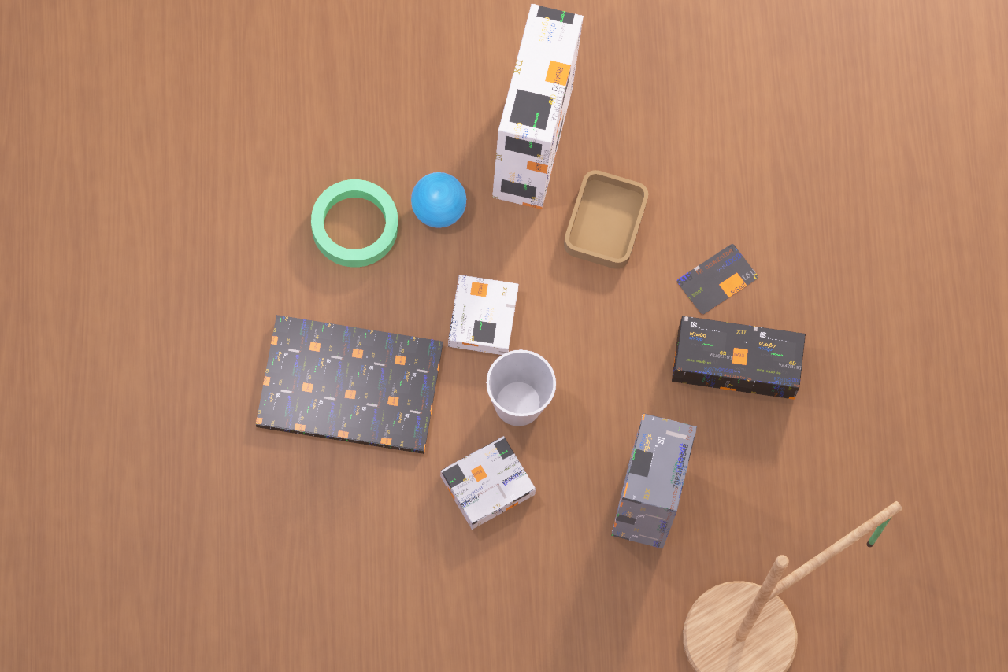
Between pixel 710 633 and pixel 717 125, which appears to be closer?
pixel 710 633

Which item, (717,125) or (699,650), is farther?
(717,125)

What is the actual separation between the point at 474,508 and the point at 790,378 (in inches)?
15.91

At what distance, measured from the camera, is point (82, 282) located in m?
3.384

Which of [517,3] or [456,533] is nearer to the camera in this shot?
[456,533]

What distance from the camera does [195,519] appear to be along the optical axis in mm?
3298

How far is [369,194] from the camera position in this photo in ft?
11.185

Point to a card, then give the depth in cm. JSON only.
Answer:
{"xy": [717, 278], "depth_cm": 341.4}

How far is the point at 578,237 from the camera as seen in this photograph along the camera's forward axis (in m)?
3.422

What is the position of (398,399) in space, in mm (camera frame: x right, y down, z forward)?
(-125, 75, 3339)

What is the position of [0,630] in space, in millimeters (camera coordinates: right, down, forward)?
(-580, 340, 3248)

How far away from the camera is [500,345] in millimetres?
3350

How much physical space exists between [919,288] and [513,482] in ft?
1.832

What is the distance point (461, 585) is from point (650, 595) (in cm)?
22.2

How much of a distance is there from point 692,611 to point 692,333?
0.330 metres

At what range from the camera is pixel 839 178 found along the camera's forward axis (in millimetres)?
3462

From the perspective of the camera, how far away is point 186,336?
3367mm

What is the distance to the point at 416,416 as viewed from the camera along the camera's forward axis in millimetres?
3333
